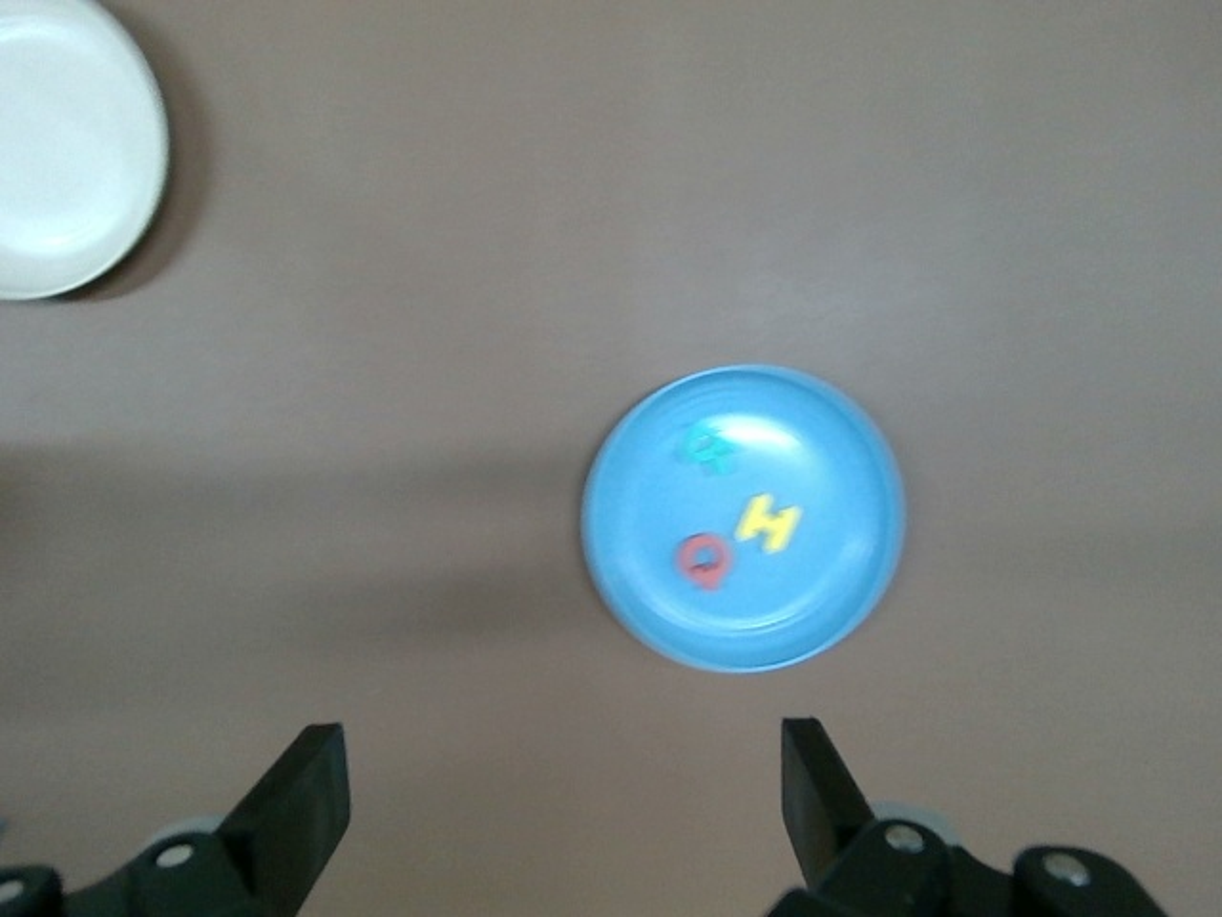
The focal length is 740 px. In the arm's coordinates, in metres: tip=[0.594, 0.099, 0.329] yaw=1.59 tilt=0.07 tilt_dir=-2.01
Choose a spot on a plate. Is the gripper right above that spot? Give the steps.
Plate: pixel (839, 459)
Where the gripper would land: (623, 510)
Gap right in the image ≈ 0.139 m
Gap up in the image ≈ 0.031 m
Image right, in the arm's axes = (cos(yaw), sin(yaw)) = (cos(1.59), sin(1.59)) = (-0.019, 1.000)
Image up, in the arm's axes = (-sin(yaw), cos(yaw)) = (-1.000, -0.019)
Move = gap right × image right + gap up × image up = 0.139 × (-0.019, 1.000) + 0.031 × (-1.000, -0.019) = (-0.034, 0.138) m
Goal = tip + move = (0.594, 0.099) + (-0.034, 0.138) = (0.560, 0.237) m
Distance to move = √((-0.034)² + 0.138²) = 0.142 m
Lined up (within 0.02 m)? 0.142 ≥ 0.02, so no
